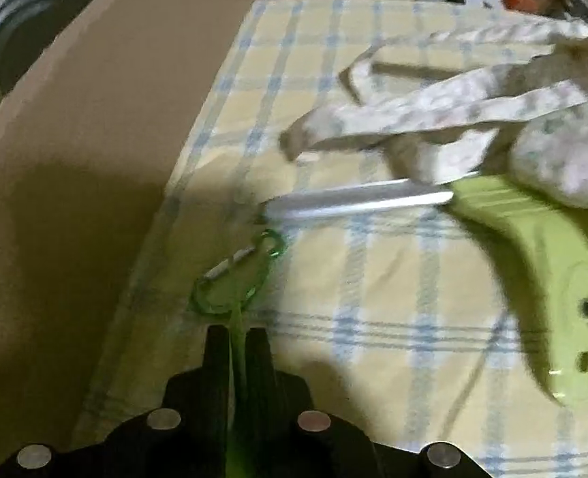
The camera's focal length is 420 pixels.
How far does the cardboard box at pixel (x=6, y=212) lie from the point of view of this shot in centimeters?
~9.6 centimetres
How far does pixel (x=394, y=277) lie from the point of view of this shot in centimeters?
~15.7 centimetres
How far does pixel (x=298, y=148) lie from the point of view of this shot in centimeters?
~17.9 centimetres
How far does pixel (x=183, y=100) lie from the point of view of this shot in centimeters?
~20.2 centimetres
